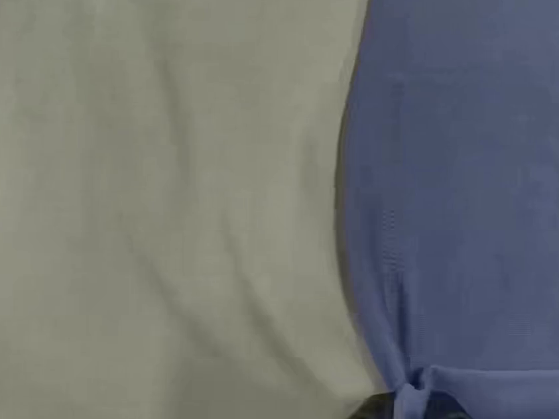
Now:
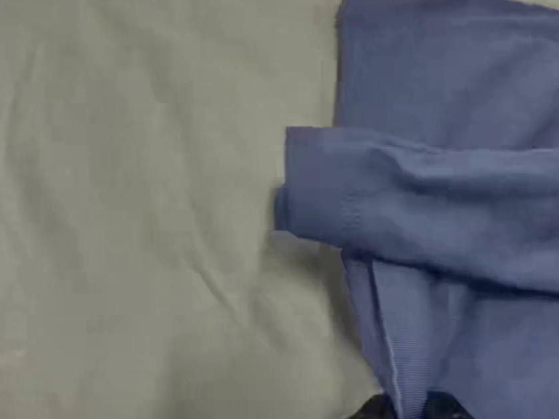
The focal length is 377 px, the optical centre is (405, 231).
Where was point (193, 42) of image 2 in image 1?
out of view
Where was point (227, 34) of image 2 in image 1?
out of view
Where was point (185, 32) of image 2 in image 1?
out of view
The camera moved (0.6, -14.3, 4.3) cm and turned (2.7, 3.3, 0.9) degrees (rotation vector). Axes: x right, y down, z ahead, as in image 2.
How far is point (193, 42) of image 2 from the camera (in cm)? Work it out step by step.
In image 1: out of view, so can't triangulate
Depth by eye ~ 21.1 cm
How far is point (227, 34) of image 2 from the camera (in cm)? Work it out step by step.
In image 1: out of view, so can't triangulate
Depth by eye ~ 21.6 cm
